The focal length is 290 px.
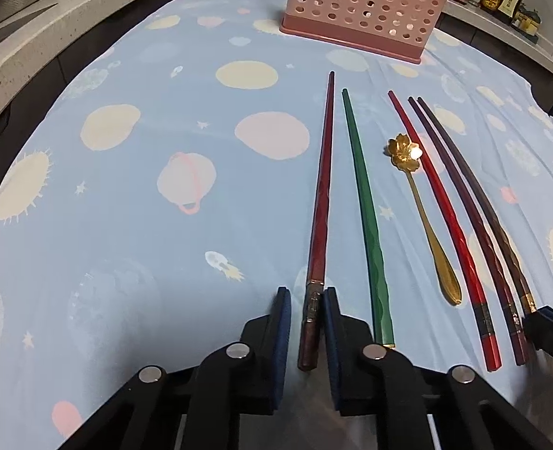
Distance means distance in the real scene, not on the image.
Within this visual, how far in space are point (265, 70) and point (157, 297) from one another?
20.5cm

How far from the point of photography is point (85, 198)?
0.146 metres

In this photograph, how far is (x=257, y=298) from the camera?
127mm

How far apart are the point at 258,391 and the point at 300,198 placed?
0.358ft

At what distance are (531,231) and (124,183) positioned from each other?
29.5 cm

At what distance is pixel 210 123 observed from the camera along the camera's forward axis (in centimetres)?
18.5

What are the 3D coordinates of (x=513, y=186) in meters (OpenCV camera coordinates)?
(0.206, -0.034, 0.191)

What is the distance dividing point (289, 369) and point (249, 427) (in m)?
0.031

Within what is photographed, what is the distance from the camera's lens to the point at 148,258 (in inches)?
5.19

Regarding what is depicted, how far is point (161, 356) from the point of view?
10.9cm

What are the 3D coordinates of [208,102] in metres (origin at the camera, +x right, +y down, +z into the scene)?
(-0.052, -0.089, 0.197)

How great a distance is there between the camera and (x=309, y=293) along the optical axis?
0.423 ft

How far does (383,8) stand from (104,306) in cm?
37.0

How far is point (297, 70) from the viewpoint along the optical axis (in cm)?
23.6

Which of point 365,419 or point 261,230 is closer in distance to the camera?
point 365,419

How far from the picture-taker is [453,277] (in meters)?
0.138

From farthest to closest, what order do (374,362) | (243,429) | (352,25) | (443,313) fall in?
1. (352,25)
2. (443,313)
3. (243,429)
4. (374,362)

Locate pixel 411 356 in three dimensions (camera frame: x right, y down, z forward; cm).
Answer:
(6.2, 6.2, 11.6)

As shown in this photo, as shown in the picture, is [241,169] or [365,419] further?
[241,169]

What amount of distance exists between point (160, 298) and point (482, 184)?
23.2 cm

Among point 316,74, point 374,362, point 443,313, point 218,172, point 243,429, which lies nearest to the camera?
point 374,362

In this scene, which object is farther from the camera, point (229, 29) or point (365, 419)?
point (229, 29)

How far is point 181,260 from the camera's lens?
133mm
